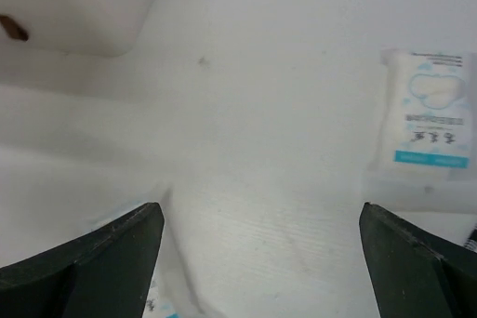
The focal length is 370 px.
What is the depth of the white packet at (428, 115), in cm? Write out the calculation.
Real size ≈ 14.9 cm
Endpoints: (426, 210), (431, 52)
Size in pixels = √((431 − 426)² + (210 − 52)²) = 158 px
Distance = focal length × real size / size in pixels = 370 × 14.9 / 158 = 34.9 cm
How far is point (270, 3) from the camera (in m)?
0.449
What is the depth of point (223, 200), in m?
0.370
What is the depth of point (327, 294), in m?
0.323
